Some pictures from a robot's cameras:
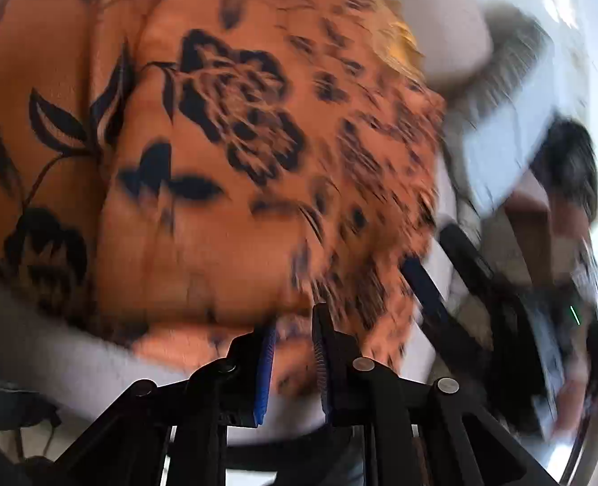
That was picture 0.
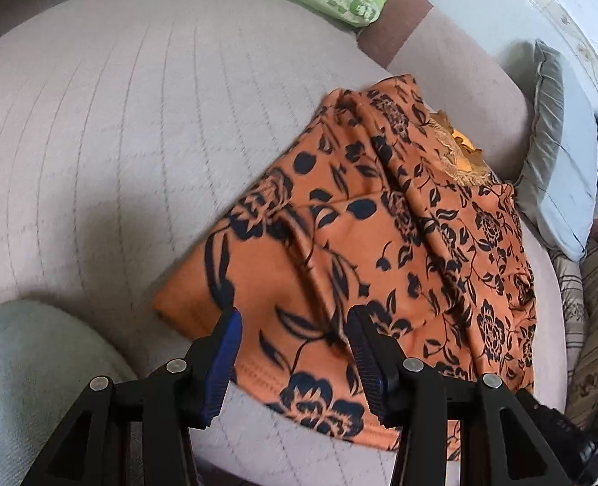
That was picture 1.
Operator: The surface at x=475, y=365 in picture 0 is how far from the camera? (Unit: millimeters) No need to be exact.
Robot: 154
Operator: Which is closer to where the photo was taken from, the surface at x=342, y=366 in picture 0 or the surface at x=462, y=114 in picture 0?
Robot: surface at x=342, y=366 in picture 0
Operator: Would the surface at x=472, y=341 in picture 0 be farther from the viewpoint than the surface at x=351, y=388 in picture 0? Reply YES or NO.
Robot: YES
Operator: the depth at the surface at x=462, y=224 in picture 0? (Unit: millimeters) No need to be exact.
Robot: 685
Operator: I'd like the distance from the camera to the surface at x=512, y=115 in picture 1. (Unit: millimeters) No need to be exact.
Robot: 510
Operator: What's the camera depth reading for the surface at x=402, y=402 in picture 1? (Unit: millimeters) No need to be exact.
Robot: 66
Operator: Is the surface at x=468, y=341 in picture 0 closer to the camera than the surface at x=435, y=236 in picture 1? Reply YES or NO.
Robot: YES
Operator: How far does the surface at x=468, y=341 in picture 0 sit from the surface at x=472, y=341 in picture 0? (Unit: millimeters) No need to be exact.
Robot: 4
